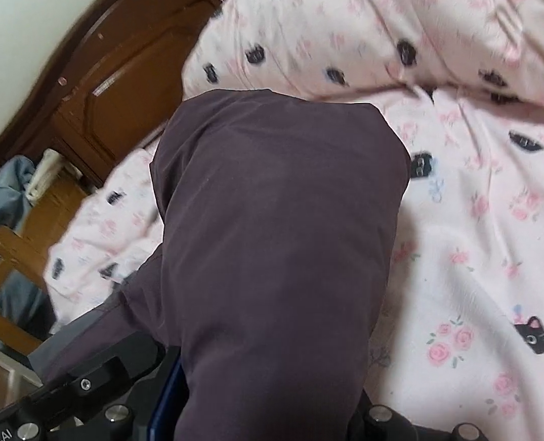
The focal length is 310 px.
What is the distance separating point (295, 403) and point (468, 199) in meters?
0.167

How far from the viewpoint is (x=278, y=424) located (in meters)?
0.062

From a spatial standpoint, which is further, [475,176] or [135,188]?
[135,188]

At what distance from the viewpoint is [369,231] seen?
0.098 metres

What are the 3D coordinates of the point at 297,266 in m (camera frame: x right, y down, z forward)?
(0.007, 0.012, 0.080)

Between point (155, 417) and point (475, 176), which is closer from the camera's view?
point (155, 417)

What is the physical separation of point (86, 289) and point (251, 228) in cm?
32.7

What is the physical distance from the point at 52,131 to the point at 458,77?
43.37 inches

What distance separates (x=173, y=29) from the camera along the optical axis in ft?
2.900

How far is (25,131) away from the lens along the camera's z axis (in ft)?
2.656

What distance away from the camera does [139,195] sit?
40.7cm

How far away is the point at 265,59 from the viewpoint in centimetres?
35.0

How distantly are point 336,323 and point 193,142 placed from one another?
8.7 cm

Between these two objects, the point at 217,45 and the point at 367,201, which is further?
the point at 217,45

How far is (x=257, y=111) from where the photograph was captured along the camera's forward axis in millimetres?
122

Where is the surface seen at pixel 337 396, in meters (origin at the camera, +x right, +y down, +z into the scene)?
(0.017, 0.043, 0.068)

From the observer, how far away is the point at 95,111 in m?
0.860

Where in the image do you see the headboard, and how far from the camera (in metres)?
[116,86], 0.865 metres
